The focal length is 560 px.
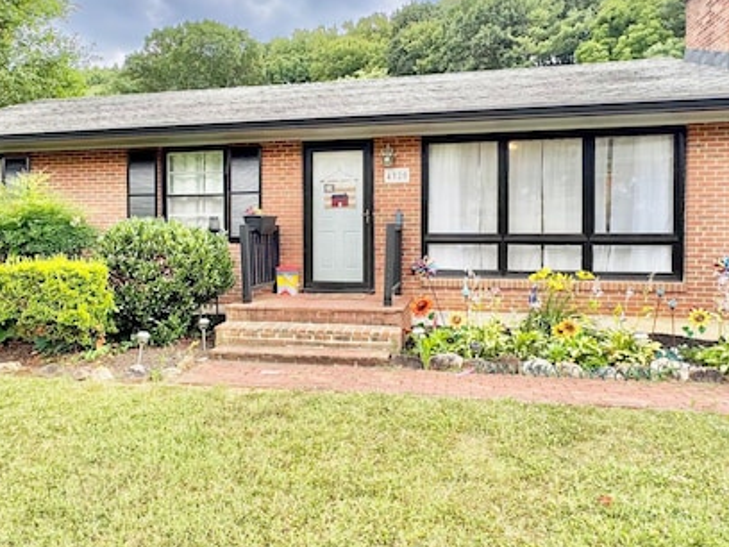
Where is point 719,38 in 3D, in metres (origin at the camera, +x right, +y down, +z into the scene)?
(5.12, -3.44, 8.50)

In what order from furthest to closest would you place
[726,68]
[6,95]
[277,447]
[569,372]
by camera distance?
[6,95] → [726,68] → [569,372] → [277,447]

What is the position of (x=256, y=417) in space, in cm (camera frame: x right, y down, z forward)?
(-85, 110, 436)

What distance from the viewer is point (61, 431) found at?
399cm

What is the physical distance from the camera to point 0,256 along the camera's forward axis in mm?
7248

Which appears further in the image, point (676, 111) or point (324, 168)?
point (324, 168)

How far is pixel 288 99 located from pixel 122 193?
3.13 metres

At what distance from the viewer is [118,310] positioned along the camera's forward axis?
656 centimetres

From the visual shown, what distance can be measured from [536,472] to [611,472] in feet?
1.45

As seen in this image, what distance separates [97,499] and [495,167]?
6.15 meters

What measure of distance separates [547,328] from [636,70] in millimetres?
4525

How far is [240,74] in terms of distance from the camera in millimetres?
34517

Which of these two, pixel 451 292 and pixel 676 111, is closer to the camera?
pixel 676 111

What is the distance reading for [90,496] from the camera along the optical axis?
3.05 meters

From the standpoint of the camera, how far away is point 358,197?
8064 mm

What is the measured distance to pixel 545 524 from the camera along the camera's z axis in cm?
292

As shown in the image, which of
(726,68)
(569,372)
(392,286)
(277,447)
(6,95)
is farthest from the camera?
(6,95)

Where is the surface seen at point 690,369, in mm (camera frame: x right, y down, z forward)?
(3150, 912, 5862)

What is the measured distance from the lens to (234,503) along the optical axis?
9.86ft

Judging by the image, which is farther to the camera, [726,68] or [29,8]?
[29,8]

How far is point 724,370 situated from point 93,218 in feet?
27.6

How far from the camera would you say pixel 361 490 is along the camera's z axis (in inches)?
126

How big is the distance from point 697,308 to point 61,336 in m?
7.35
